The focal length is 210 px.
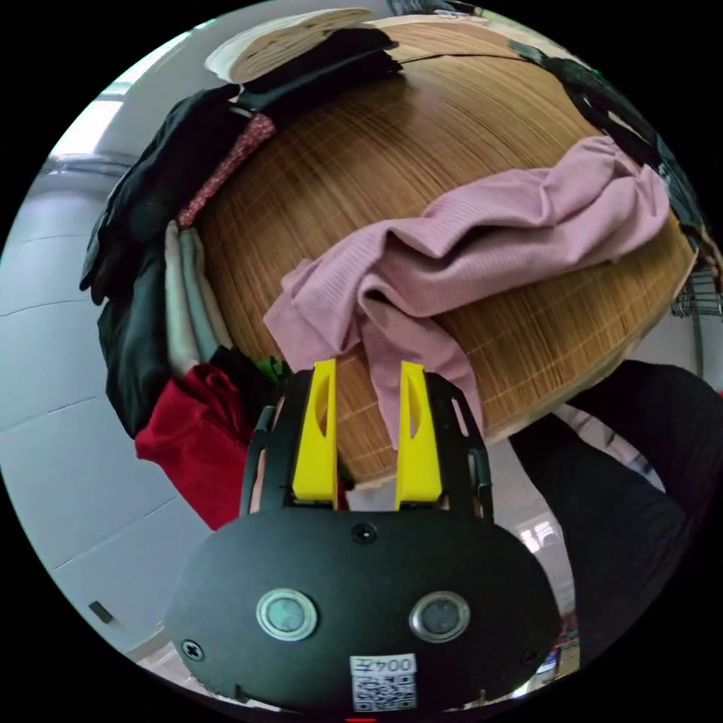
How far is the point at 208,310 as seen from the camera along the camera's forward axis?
384 mm

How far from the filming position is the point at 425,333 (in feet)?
0.901

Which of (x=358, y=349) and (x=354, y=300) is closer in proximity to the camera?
(x=354, y=300)

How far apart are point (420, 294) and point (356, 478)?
36.8cm

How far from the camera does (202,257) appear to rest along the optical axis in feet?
1.329

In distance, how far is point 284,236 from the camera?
13.81 inches

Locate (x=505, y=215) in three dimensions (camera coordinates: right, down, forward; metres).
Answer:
(0.148, -0.162, 0.161)

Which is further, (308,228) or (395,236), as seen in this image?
(308,228)

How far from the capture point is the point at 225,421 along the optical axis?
279mm

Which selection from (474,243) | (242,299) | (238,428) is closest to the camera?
(474,243)

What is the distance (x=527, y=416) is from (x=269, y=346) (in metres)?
0.494

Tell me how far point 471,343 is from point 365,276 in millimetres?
185

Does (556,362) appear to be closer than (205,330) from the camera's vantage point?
Yes

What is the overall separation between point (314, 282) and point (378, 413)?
0.233m

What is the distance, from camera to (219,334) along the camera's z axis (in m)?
0.394

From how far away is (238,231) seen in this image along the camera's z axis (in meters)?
0.381

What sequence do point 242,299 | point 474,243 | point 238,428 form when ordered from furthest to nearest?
point 242,299 > point 238,428 > point 474,243

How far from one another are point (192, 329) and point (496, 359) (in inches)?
21.27

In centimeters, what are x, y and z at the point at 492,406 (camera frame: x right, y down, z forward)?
(20.1, 6.2, 29.9)

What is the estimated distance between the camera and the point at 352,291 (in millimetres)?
236

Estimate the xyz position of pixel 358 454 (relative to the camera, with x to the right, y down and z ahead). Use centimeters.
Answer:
(-1.7, 16.8, 38.7)

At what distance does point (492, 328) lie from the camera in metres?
0.278

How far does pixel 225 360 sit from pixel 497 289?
1.381 feet
